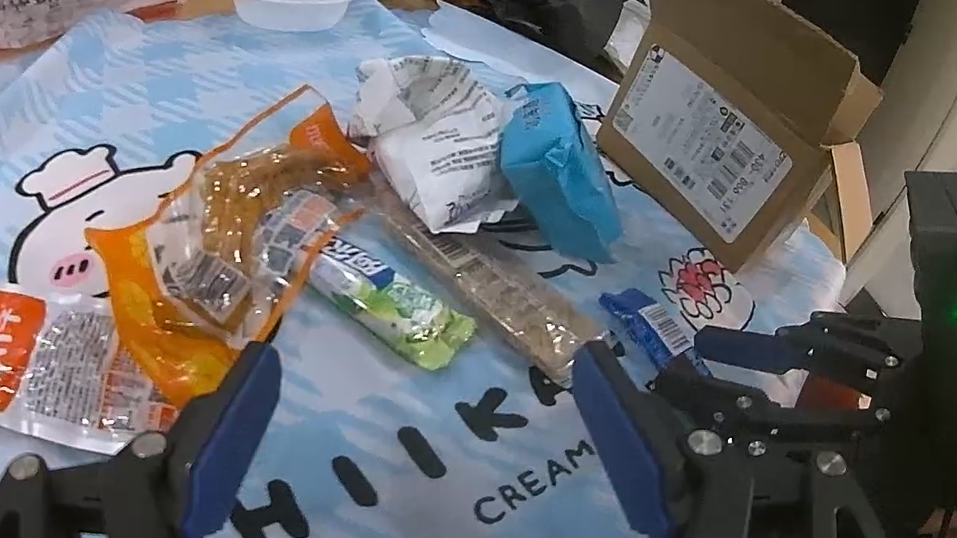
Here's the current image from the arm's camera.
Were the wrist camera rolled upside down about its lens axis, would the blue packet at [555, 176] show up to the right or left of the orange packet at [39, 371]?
Left

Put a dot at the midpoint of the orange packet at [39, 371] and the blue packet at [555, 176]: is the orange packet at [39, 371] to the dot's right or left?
Left

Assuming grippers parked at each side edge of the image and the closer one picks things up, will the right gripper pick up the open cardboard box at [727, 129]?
Yes

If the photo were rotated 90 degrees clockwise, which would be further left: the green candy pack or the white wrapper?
The green candy pack

